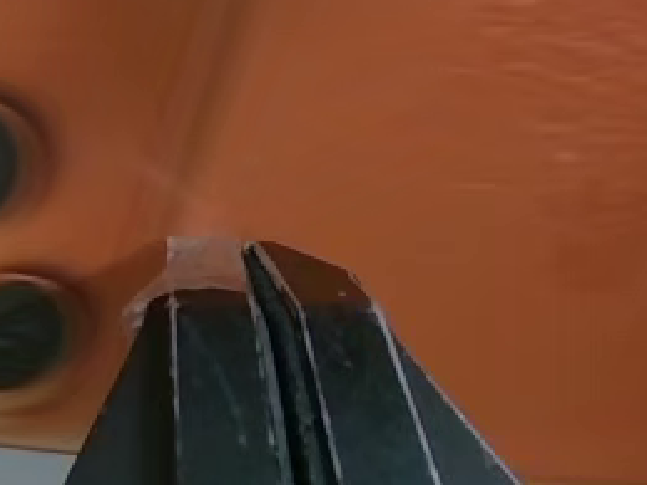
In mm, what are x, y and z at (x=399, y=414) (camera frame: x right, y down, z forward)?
(5, 12, 70)

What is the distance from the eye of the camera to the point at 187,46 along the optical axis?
0.097m

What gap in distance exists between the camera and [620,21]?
11.5 cm

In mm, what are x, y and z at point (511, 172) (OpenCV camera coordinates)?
(21, -8, 117)

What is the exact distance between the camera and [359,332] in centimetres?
7.7

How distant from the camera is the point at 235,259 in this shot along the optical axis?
0.098m

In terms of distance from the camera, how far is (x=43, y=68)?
0.303 ft

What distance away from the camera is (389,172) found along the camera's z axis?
4.36 inches

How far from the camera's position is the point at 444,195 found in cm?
11.5

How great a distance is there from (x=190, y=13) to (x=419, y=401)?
4.6 centimetres

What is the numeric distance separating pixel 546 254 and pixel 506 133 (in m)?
0.017

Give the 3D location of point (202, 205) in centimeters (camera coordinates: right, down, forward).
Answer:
(-1.3, -0.4, 10.4)

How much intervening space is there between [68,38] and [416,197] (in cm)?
4.3

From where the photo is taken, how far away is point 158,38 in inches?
3.75

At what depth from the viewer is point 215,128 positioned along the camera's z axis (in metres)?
0.101

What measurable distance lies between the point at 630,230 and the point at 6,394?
7.7 centimetres

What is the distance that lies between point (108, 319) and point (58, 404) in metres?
0.011
